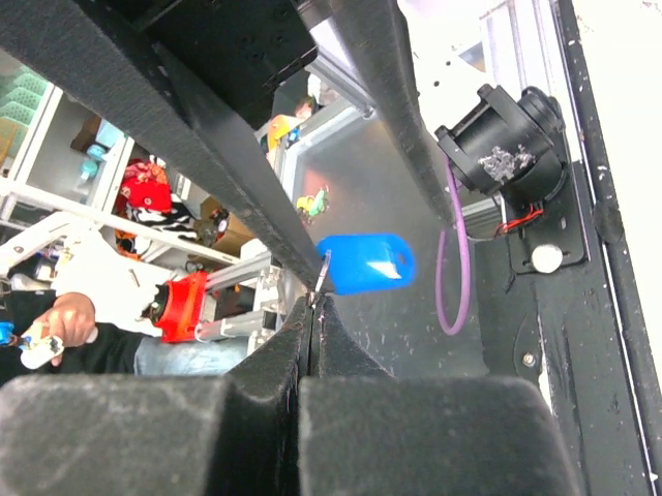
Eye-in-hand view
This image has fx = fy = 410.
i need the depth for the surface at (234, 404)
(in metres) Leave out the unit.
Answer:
0.040
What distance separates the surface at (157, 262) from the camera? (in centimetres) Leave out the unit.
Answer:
215.2
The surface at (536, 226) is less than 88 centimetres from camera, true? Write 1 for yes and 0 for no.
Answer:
1
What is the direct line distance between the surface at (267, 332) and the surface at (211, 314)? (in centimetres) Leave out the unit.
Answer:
26.5
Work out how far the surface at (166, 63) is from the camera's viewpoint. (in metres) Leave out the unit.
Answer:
0.104
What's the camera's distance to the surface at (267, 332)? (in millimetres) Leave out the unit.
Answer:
710
